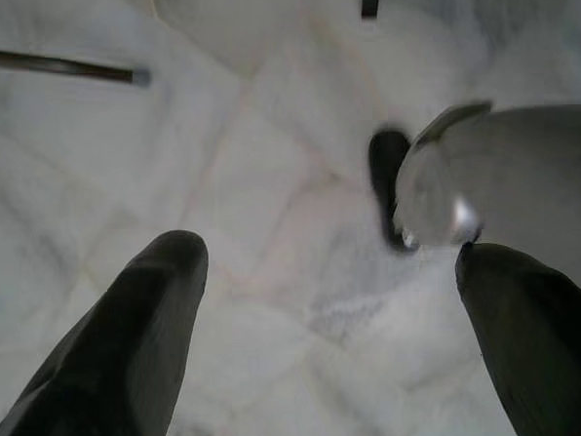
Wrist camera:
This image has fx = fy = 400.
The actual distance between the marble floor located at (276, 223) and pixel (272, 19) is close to 30.5 centimeters.
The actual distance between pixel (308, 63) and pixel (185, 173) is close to 25.4 centimeters.
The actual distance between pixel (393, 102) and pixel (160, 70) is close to 35.4 centimeters.
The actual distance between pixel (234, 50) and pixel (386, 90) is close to 23.2 centimeters.
